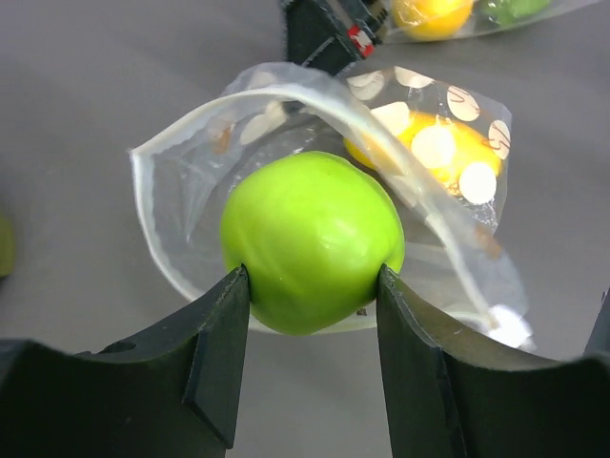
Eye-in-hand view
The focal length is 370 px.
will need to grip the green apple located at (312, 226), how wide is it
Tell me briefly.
The breadth of the green apple located at (312, 226) is about 65 millimetres.

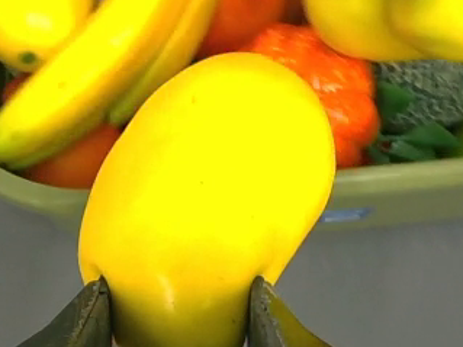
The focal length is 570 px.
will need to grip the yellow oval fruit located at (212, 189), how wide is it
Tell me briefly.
The breadth of the yellow oval fruit located at (212, 189) is about 56 millimetres.

